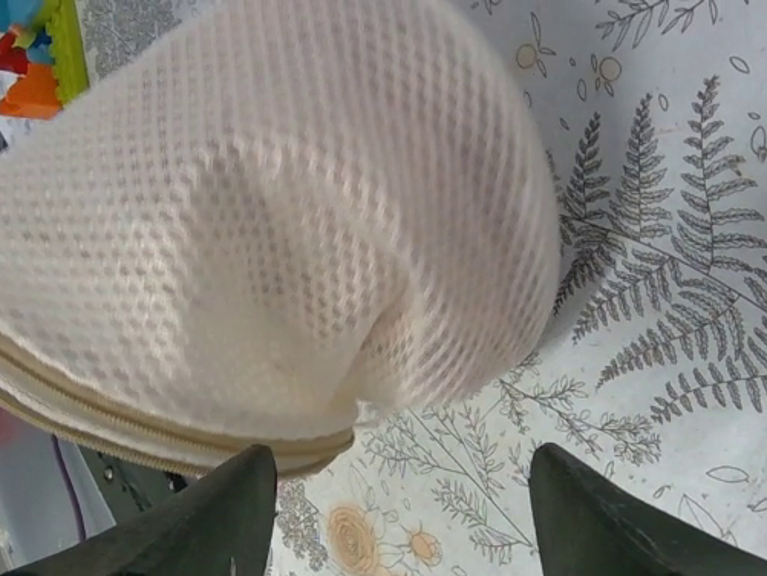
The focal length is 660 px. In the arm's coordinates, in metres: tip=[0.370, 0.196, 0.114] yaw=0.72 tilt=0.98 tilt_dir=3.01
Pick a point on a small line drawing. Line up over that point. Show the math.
Small line drawing: at (726, 474)
Where the gripper would land: (631, 383)
Gap right in the image: about 0.033 m
Gap up in the image: about -0.024 m
Image right, in the arm's axes = (cos(yaw), sin(yaw)) = (cos(0.72), sin(0.72)) = (0.752, 0.659)
Image up, in the arm's axes = (-sin(yaw), cos(yaw)) = (-0.659, 0.752)
Move = gap right * image right + gap up * image up = 0.033 * (0.752, 0.659) + (-0.024) * (-0.659, 0.752) = (0.041, 0.004) m
Goal = tip + move = (0.370, 0.196) + (0.041, 0.004) = (0.411, 0.200) m
Length of the move = sqrt(0.041^2 + 0.004^2) = 0.041 m
Already lined up (within 0.02 m)? 0.041 >= 0.02, so no
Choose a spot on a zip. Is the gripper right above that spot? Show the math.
Zip: at (320, 451)
Where the gripper would land: (631, 383)
Gap right in the image: about -0.053 m
Gap up in the image: about -0.015 m
Image right, in the arm's axes = (cos(yaw), sin(yaw)) = (cos(0.72), sin(0.72)) = (0.752, 0.659)
Image up, in the arm's axes = (-sin(yaw), cos(yaw)) = (-0.659, 0.752)
Move = gap right * image right + gap up * image up = -0.053 * (0.752, 0.659) + (-0.015) * (-0.659, 0.752) = (-0.030, -0.046) m
Goal = tip + move = (0.370, 0.196) + (-0.030, -0.046) = (0.340, 0.150) m
Length of the move = sqrt((-0.030)^2 + (-0.046)^2) = 0.055 m
Lined up (within 0.02 m)? 0.055 >= 0.02, so no
